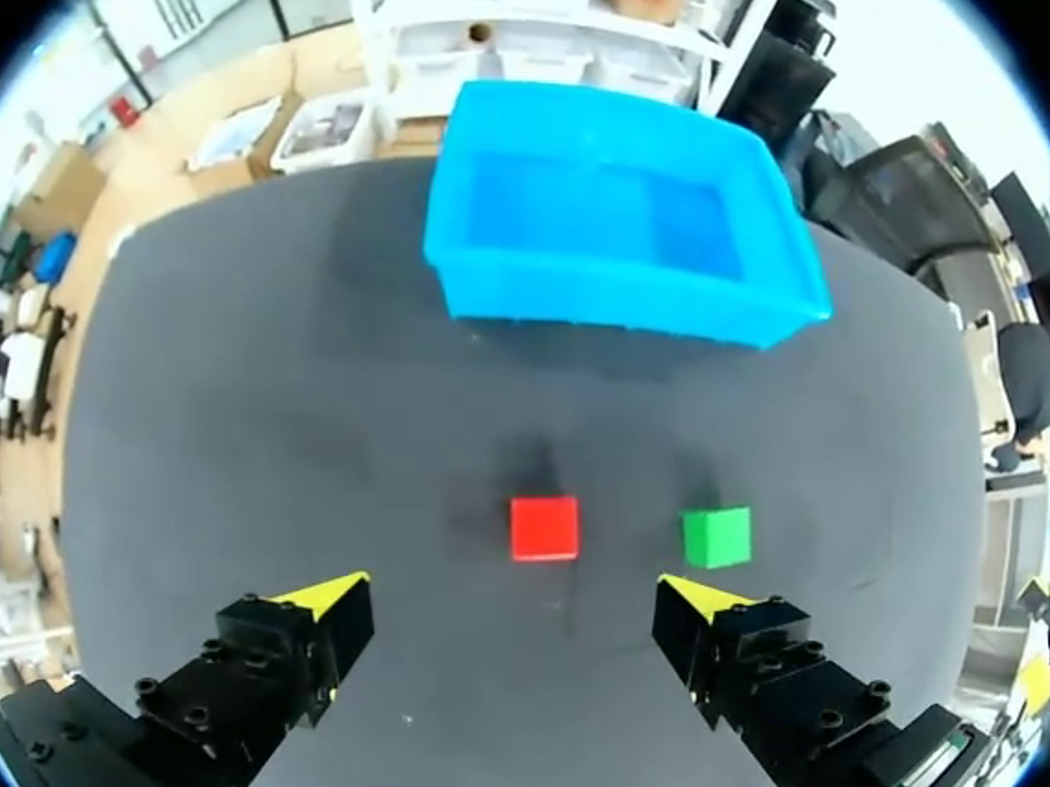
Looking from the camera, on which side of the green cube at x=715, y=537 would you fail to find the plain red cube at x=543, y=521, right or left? Right.
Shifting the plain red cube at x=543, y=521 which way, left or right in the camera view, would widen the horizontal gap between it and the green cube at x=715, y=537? Left.
